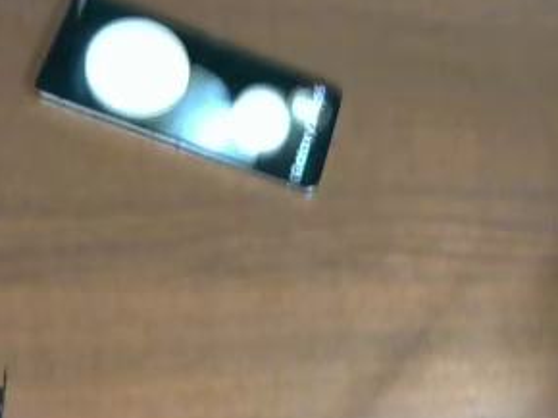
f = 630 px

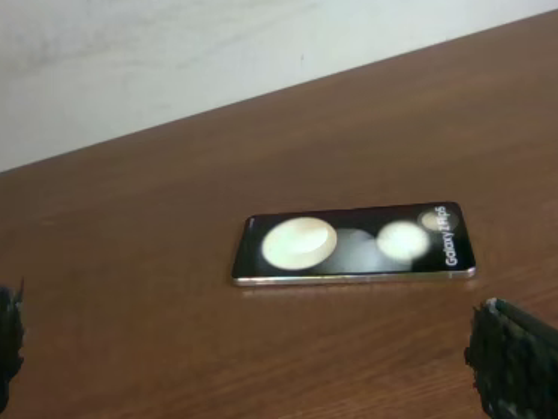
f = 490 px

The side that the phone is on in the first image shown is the left.
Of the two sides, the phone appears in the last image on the right.
